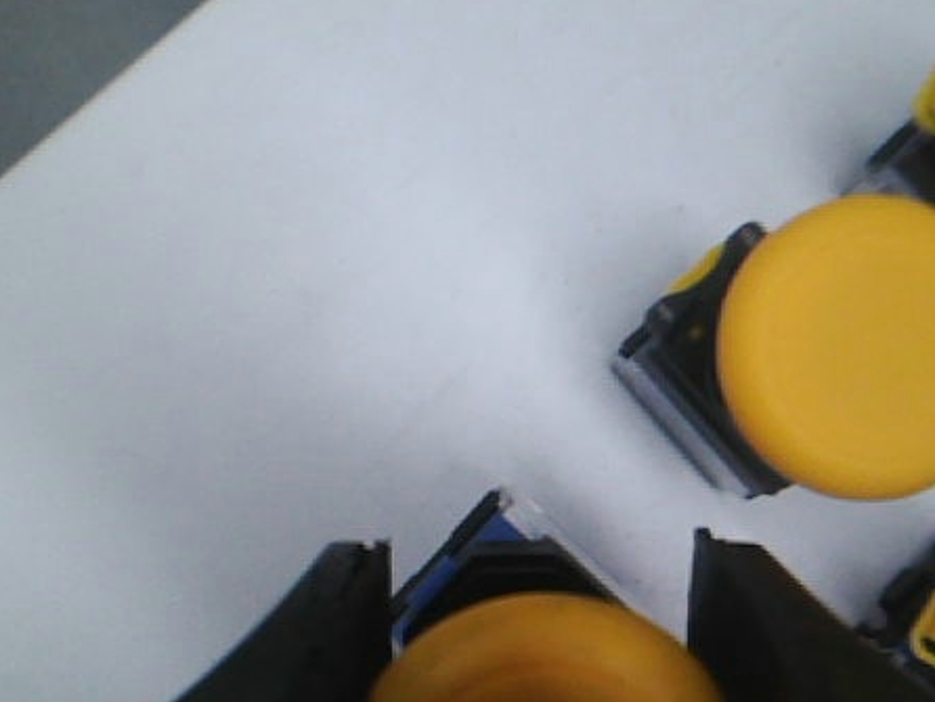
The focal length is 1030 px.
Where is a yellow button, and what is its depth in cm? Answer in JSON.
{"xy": [866, 330], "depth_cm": 12.8}
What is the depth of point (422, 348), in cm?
19.9
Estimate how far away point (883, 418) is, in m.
0.13
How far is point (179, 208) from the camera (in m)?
0.20
